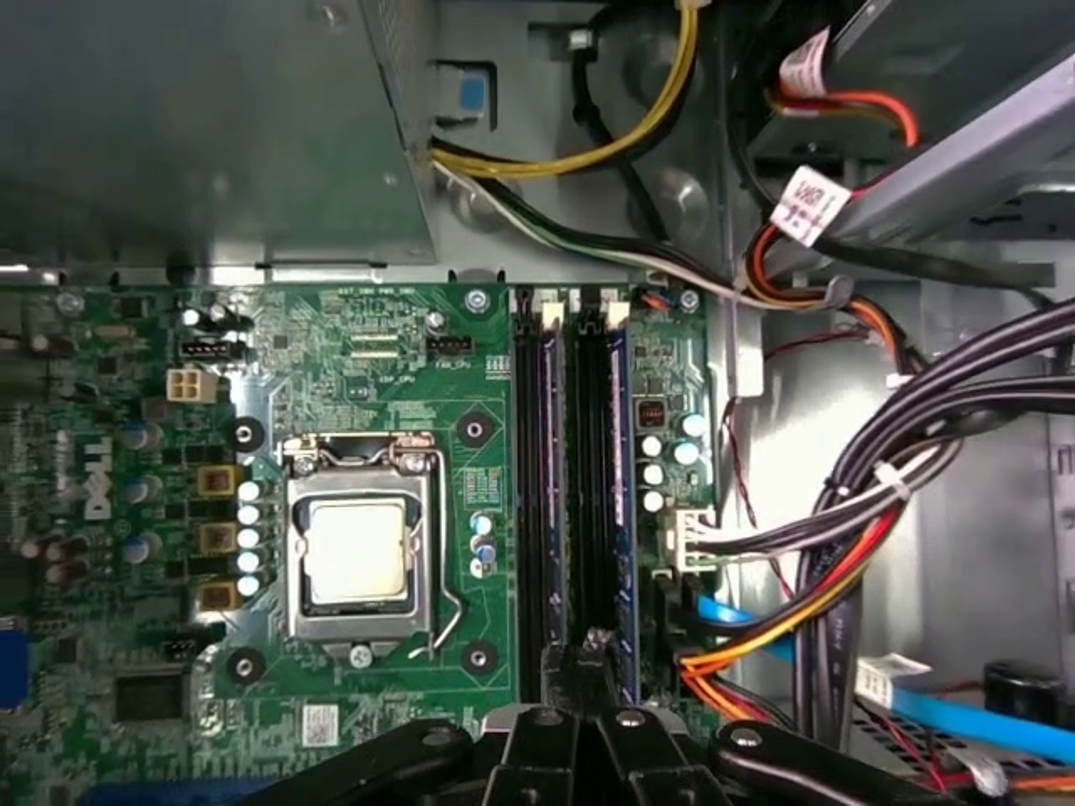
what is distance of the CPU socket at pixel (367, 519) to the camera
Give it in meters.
0.214 m

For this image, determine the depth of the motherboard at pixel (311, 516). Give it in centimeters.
21.3 cm

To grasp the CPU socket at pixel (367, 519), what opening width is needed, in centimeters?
5.1 cm

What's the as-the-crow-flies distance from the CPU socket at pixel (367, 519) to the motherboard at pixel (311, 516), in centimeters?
1.8 cm

